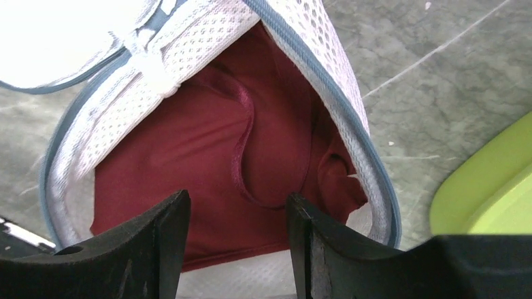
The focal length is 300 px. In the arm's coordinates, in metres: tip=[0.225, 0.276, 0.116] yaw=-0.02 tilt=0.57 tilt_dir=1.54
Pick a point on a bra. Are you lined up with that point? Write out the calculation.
Bra: pixel (186, 149)
Spot straight below the gripper: (239, 172)
Error right in the picture ≈ -0.033 m
Error up in the picture ≈ 0.014 m
Picture right, in the arm's axes = (cos(yaw), sin(yaw)) = (cos(-0.02), sin(-0.02)) = (1.000, -0.020)
Picture up, in the arm's axes = (-sin(yaw), cos(yaw)) = (0.020, 1.000)
Move = error right × picture right + error up × picture up = -0.033 × (1.000, -0.020) + 0.014 × (0.020, 1.000) = (-0.033, 0.015) m
Goal = tip + move = (0.225, 0.276) + (-0.033, 0.015) = (0.192, 0.291) m
Length of the move = √((-0.033)² + 0.015²) = 0.036 m
Lined up (within 0.02 m)? 0.036 ≥ 0.02, so no
